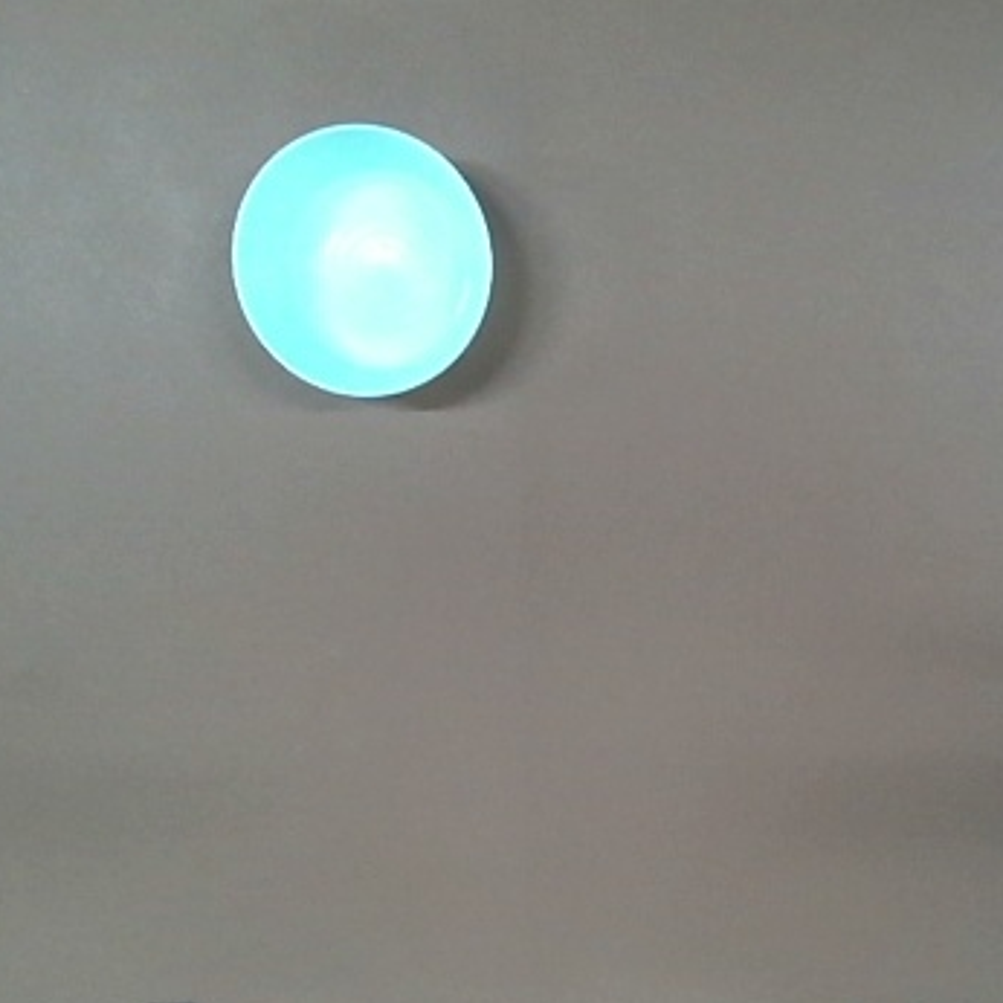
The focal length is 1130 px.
I'd like to know the width of the light blue bowl. 12.0 cm
